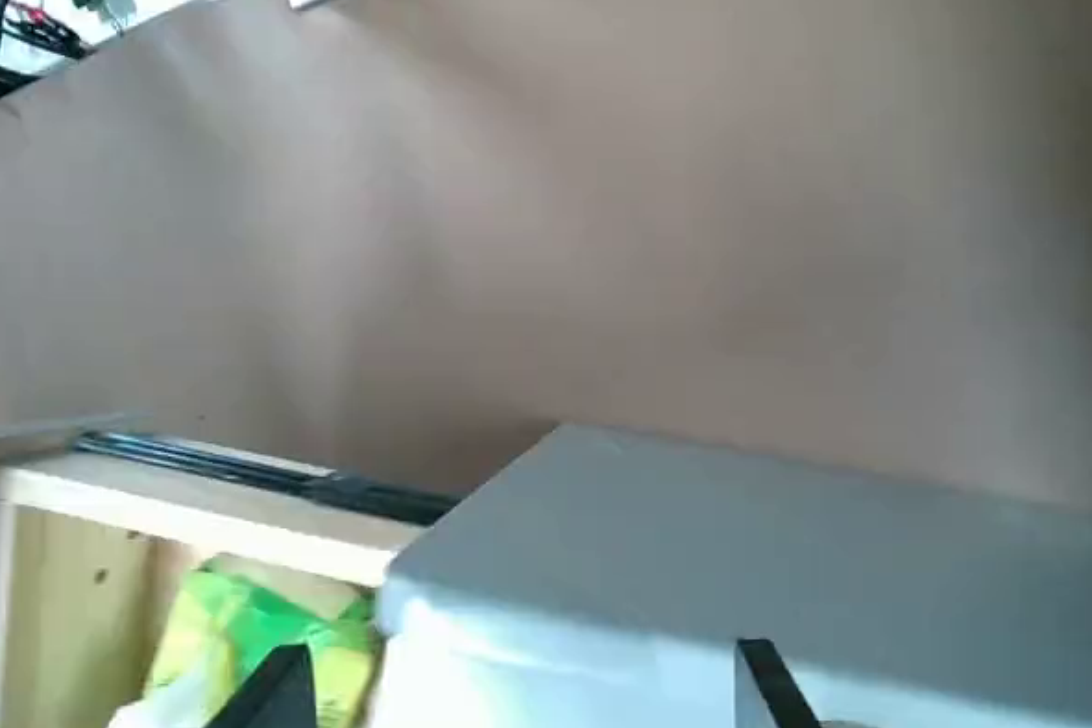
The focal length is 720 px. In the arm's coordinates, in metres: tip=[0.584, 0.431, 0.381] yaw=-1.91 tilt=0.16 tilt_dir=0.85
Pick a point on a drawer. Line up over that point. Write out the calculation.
Drawer: pixel (93, 621)
Spot straight below the gripper: (588, 533)
Offset right in the image ≈ -0.260 m
Offset up in the image ≈ -0.068 m
Image right, in the arm's axes = (cos(yaw), sin(yaw)) = (cos(-1.91), sin(-1.91)) = (-0.333, -0.943)
Image up, in the arm's axes = (-sin(yaw), cos(yaw)) = (0.943, -0.333)
Move = offset right * image right + offset up * image up = -0.260 * (-0.333, -0.943) + (-0.068) * (0.943, -0.333) = (0.022, 0.268) m
New position = tip + move = (0.584, 0.431) + (0.022, 0.268) = (0.606, 0.699) m
Distance to move = sqrt(0.022^2 + 0.268^2) = 0.269 m
Already lined up (within 0.02 m)? 0.269 >= 0.02, so no
